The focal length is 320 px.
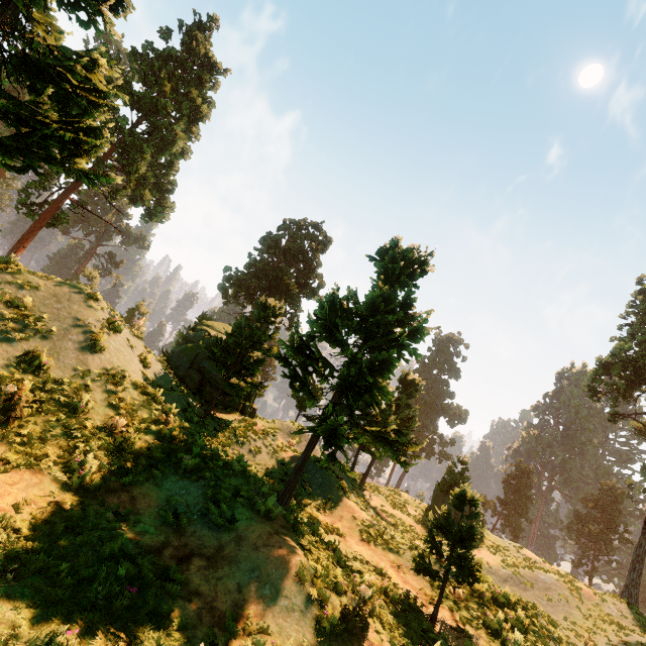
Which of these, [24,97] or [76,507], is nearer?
[76,507]

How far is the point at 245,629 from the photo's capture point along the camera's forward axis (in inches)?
204

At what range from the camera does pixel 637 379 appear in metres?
27.9

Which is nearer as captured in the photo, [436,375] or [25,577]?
[25,577]

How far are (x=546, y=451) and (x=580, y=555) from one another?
89.8 ft

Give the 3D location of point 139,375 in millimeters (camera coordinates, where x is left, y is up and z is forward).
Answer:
(6275, -1815, 11062)

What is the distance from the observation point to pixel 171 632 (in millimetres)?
4555

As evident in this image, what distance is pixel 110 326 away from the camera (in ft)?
36.4

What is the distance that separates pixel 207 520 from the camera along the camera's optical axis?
7016 millimetres

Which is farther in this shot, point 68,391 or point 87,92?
point 87,92

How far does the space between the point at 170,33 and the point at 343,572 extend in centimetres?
4127

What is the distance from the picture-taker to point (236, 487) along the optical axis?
8047mm

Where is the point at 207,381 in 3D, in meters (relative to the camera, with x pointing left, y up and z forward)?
(5.89, -2.96, 16.45)

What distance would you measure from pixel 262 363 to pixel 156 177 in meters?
26.1

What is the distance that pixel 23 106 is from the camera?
7457 millimetres

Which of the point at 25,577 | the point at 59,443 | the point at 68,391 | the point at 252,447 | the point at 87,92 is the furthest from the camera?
the point at 252,447

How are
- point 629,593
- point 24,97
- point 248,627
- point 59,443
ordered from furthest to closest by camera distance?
point 24,97, point 629,593, point 59,443, point 248,627

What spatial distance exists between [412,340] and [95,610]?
31.4ft

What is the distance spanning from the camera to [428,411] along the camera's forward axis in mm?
66125

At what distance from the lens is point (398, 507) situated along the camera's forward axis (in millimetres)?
29094

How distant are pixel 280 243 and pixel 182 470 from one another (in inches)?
1299

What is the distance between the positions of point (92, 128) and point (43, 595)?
382 inches

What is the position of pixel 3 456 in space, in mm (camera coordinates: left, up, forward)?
(5815, -2434, 5879)
